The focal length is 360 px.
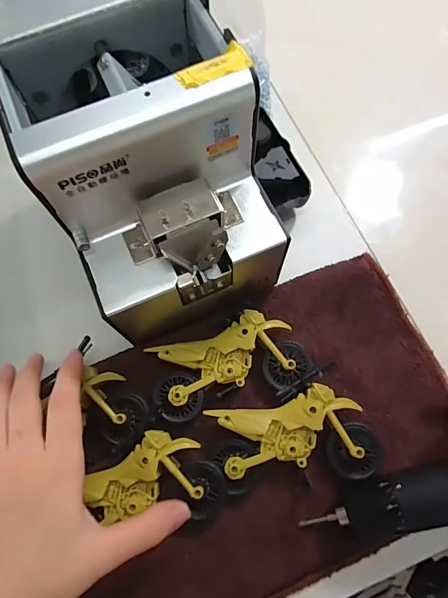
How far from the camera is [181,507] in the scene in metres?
0.204

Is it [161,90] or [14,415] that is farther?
[14,415]

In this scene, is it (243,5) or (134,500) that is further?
(243,5)

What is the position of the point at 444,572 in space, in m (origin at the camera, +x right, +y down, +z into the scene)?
(0.146, 0.181, 0.227)

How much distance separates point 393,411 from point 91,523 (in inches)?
8.57

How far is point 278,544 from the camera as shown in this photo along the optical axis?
0.235m

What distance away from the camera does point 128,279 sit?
8.78 inches

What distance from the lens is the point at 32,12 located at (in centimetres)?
20.7

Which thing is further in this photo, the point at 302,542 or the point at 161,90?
the point at 302,542

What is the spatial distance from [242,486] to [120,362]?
0.128m

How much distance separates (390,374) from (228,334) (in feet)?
0.418

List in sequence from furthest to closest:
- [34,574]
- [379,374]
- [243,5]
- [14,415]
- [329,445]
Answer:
[243,5], [379,374], [329,445], [14,415], [34,574]

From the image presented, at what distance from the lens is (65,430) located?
0.696 ft

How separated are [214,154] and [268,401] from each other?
0.174m

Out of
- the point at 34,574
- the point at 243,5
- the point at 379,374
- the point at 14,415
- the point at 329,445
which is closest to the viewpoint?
the point at 34,574

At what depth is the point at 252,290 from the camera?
277mm

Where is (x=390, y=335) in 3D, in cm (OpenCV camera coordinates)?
(13.0, 2.9, 27.8)

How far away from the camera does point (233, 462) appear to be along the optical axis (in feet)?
0.780

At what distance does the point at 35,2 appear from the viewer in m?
0.206

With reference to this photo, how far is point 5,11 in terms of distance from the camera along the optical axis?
20.4 centimetres

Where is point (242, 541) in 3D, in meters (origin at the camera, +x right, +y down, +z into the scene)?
(0.012, 0.166, 0.235)

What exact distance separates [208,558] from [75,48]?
0.329m

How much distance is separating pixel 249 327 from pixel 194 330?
0.047 metres
